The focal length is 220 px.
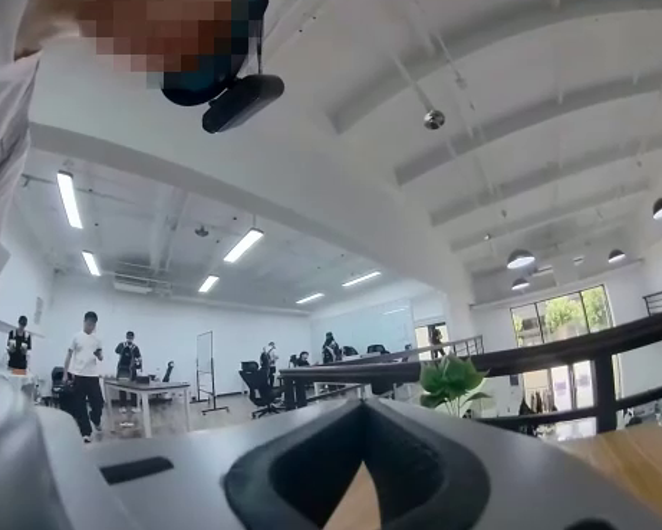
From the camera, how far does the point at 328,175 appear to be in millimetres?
2162

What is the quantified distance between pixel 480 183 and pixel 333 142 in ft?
9.34

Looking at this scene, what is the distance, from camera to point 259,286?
20.715 ft

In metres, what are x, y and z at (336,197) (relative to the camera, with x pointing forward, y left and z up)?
(2.169, -0.049, 0.680)

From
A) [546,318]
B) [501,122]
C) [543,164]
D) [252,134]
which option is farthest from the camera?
[546,318]

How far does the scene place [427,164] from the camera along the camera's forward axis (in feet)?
10.10

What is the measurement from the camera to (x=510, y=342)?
4.56 m

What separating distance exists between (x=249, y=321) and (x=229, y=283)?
119.5cm

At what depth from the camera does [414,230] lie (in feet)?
11.76

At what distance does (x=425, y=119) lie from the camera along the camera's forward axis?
1.63m

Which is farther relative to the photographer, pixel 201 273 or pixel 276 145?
pixel 201 273

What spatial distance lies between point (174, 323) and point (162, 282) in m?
1.05

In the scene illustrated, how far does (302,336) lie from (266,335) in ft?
3.64

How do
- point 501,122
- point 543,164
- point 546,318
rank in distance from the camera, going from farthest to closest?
point 546,318 > point 543,164 > point 501,122

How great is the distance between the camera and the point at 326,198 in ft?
6.70

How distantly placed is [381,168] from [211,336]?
14.607 feet

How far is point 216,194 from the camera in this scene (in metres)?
1.42

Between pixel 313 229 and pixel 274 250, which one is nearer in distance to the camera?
pixel 313 229

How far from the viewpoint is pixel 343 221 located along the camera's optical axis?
7.046ft

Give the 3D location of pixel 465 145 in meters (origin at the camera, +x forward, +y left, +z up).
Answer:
(2.660, -1.901, 1.824)

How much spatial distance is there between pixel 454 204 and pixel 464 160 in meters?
1.28

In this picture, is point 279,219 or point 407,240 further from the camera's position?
point 407,240

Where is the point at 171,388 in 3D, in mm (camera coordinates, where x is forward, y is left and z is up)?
(2460, 2316, -1636)
